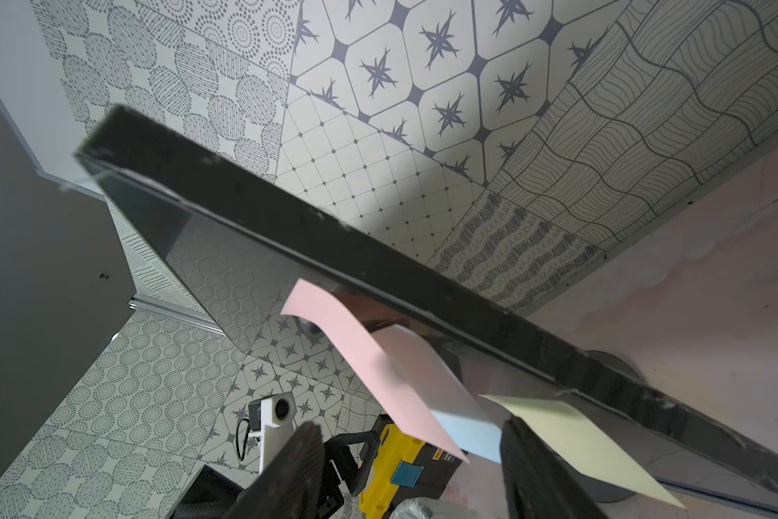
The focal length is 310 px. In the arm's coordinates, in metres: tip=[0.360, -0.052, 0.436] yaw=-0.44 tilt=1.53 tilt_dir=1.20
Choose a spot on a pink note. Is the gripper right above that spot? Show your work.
Pink note: pixel (313, 304)
Where the gripper would land: right of the image
Error right in the image: about 0.010 m, after correcting for the viewing angle (in raw pixels, the point is left of the landing spot)
Error up in the image: about 0.024 m
Image right, in the arm's axes = (cos(yaw), sin(yaw)) = (cos(-0.44), sin(-0.44)) = (0.905, -0.426)
Image up, in the arm's axes = (-sin(yaw), cos(yaw)) = (0.426, 0.905)
Move = error right * image right + error up * image up = 0.010 * (0.905, -0.426) + 0.024 * (0.426, 0.905) = (0.019, 0.017) m
New position = tip + move = (0.360, -0.052) + (0.019, 0.017) = (0.379, -0.035) m
Length of the move = sqrt(0.019^2 + 0.017^2) = 0.025 m
Lined up (within 0.02 m)? 0.025 >= 0.02, so no
